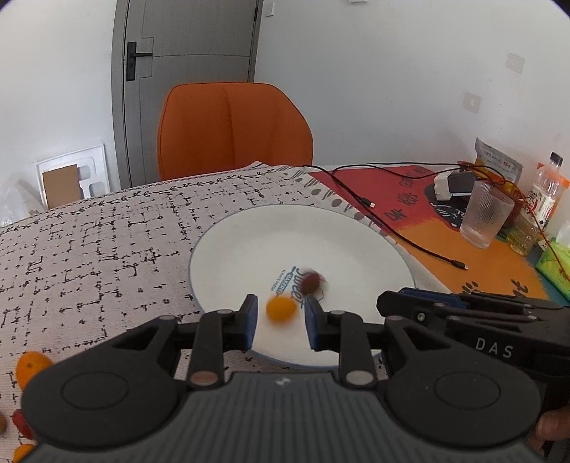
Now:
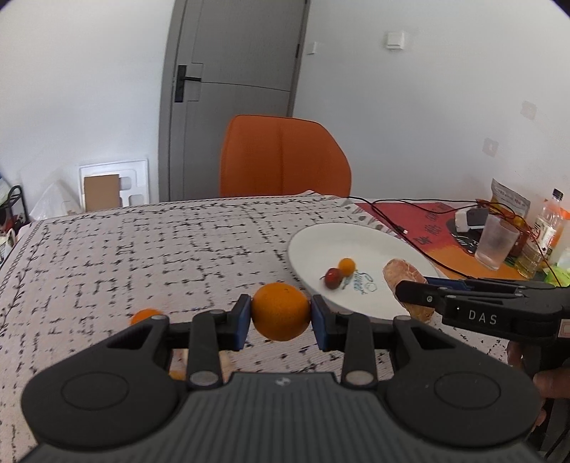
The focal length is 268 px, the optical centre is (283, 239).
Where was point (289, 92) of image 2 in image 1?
[248, 57]
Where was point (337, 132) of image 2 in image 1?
[299, 94]
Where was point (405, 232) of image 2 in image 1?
[372, 205]
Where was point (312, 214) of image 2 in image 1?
[251, 193]
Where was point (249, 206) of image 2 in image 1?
[177, 190]
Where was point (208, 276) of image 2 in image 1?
[106, 295]
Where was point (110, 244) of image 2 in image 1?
[22, 262]
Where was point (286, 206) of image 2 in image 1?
[221, 184]
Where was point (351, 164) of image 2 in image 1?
[316, 127]
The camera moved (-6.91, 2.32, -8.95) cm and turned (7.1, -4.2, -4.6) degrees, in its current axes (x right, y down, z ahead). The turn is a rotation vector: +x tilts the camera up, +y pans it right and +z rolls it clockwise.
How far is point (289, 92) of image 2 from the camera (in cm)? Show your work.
Same point in image 1: (248, 57)
Lens distortion: too large to triangulate
Depth ≈ 159.6 cm
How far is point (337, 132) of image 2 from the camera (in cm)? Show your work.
Same point in image 1: (299, 94)
Lens distortion: too large to triangulate
Depth ≈ 131.5 cm
